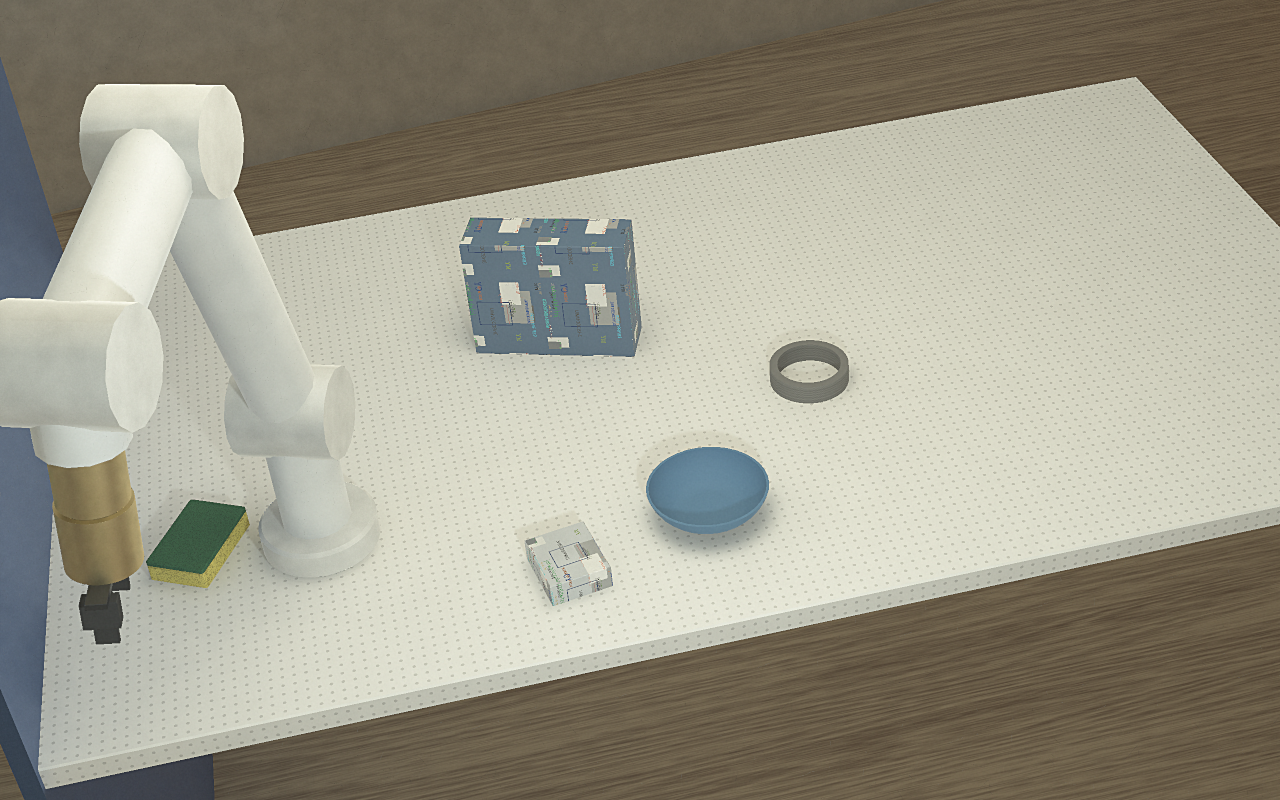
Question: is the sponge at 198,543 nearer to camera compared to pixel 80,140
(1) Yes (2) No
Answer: (2)

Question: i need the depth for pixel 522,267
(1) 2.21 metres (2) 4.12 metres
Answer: (1)

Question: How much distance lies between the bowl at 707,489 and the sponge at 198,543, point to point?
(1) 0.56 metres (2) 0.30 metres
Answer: (1)

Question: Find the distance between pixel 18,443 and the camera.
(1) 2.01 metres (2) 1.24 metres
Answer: (1)

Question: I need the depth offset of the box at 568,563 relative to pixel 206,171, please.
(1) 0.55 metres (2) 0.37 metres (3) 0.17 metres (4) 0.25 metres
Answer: (2)

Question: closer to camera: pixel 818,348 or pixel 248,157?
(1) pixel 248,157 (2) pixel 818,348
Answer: (2)

